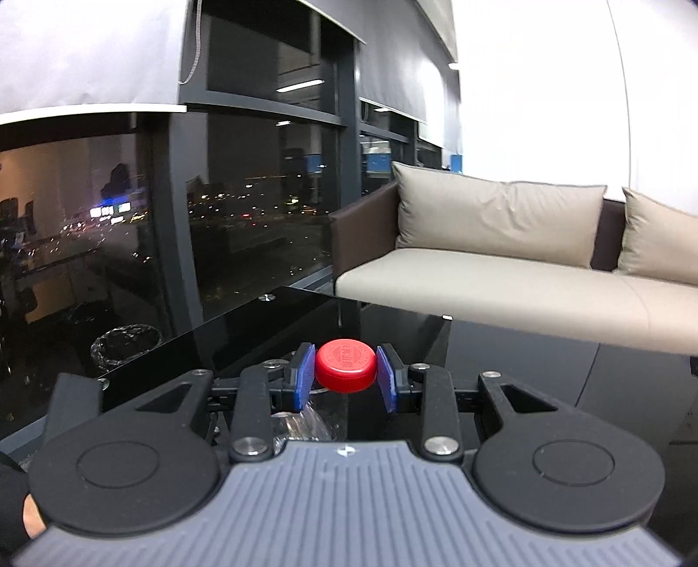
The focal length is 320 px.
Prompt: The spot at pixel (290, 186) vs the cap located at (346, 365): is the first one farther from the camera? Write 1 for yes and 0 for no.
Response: 1

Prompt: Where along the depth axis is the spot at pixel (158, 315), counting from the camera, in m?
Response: 1.46 m.

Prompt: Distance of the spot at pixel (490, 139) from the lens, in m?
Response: 1.48 m.

